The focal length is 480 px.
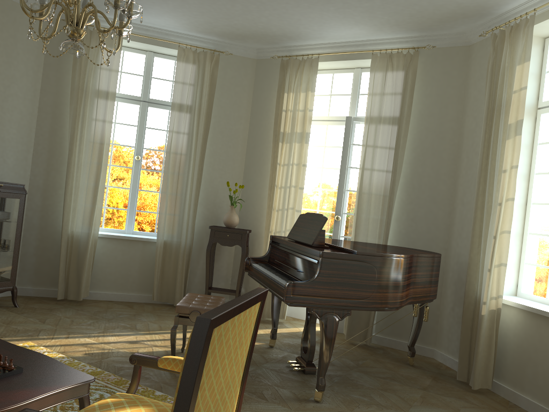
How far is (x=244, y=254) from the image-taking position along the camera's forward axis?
240 inches

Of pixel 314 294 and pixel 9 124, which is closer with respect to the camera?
pixel 314 294

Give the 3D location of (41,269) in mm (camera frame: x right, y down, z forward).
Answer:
(-2933, 800, 5987)

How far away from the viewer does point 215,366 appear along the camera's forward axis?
156 centimetres

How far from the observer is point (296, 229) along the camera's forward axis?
453 cm

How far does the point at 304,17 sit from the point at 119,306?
411cm

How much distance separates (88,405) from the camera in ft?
7.67

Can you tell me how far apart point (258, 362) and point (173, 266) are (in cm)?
230

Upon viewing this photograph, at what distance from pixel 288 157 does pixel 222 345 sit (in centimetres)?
467

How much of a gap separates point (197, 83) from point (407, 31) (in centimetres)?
270

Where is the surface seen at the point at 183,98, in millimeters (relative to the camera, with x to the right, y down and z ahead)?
(-1198, -1409, 6231)

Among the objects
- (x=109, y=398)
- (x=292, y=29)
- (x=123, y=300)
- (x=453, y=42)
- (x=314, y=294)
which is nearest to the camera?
(x=109, y=398)

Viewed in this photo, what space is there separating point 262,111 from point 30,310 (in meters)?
3.76

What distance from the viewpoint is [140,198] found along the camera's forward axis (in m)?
6.60

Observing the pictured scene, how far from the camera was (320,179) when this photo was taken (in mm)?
6409

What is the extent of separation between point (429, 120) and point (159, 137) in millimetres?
3590

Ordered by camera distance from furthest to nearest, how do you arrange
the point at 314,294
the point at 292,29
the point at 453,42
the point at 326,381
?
the point at 292,29, the point at 453,42, the point at 326,381, the point at 314,294

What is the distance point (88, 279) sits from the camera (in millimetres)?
5956

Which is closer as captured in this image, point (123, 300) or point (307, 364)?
point (307, 364)

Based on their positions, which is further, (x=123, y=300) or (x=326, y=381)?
(x=123, y=300)

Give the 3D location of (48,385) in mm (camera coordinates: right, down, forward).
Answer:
(-1045, 832, 2198)

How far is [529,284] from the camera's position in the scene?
4.51 m

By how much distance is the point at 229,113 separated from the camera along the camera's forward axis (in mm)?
6580
